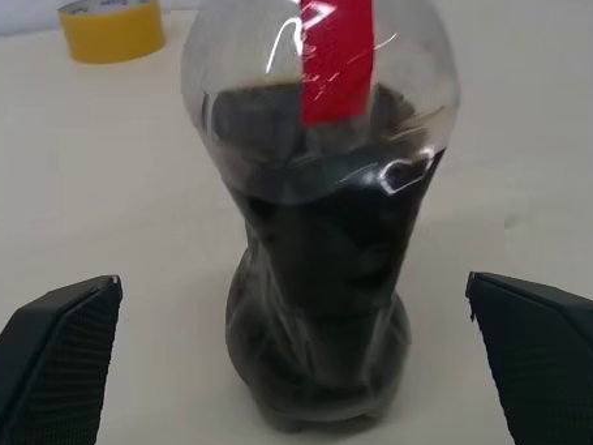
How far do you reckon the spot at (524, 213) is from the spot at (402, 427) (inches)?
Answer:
5.0 in
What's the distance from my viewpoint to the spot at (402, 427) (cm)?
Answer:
14.2 cm
